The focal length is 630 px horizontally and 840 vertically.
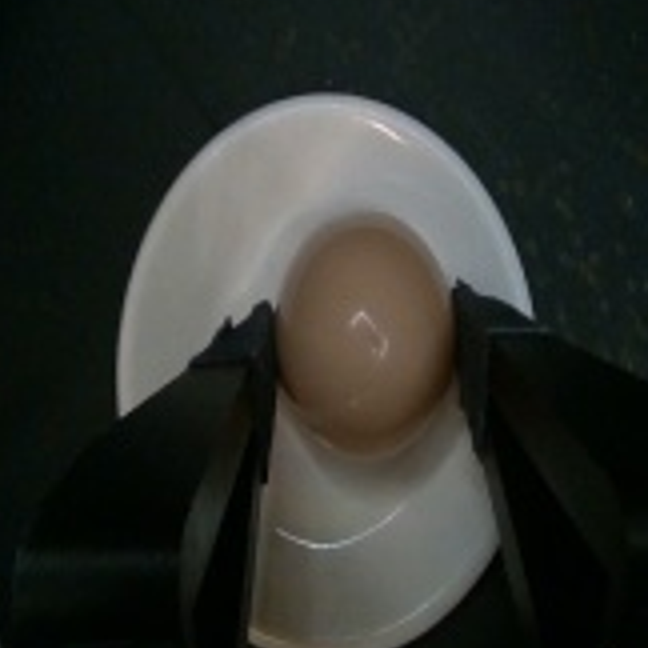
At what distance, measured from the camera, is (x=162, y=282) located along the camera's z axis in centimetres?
15.3

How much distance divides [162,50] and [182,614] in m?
0.133

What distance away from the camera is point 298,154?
0.151m

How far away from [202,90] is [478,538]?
11.2 cm

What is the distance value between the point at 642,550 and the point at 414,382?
5.7 cm

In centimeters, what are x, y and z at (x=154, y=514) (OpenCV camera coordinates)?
(-2.0, 1.7, 7.7)

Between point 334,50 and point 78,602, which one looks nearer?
point 78,602

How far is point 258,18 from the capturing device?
0.170m

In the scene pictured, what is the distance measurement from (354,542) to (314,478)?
0.047 ft

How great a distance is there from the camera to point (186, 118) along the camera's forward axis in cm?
17.2

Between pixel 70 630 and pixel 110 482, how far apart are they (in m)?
0.014

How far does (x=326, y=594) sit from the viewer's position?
0.482 ft

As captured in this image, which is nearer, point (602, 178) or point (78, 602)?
point (78, 602)

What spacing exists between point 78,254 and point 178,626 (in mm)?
121

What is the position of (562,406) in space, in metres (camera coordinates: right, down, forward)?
(0.035, 0.009, 0.092)

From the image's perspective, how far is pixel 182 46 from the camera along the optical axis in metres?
0.173

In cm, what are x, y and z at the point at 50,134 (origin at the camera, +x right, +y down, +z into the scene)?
(-7.9, -4.1, 17.8)

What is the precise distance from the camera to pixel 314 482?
15.0cm

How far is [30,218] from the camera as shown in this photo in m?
0.178

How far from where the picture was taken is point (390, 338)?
12.3 cm
